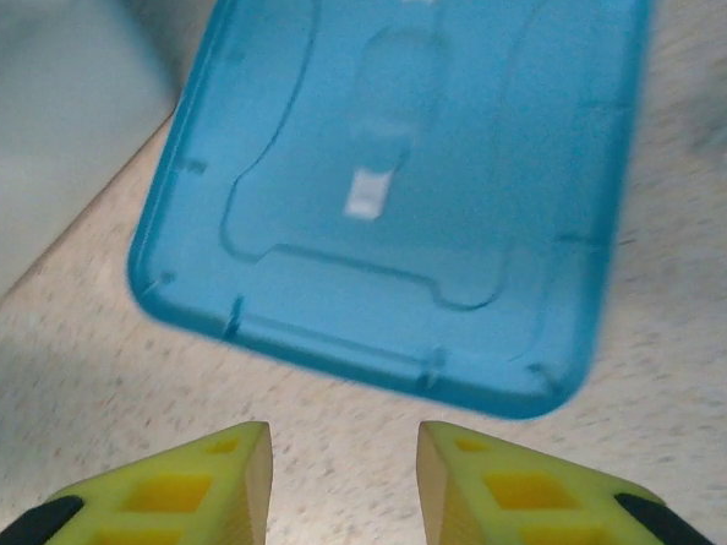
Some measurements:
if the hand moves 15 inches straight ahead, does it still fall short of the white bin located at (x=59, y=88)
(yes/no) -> no
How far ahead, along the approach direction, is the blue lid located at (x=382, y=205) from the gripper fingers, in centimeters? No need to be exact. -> About 18 centimeters.
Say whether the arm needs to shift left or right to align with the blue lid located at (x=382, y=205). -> Hmm, right.
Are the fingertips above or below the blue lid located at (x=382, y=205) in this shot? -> The fingertips appear below the blue lid located at (x=382, y=205) in the shot.
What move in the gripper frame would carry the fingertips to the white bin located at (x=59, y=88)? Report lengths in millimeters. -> You'd move 133 millimeters to the left, 49 millimeters up and 169 millimeters forward.
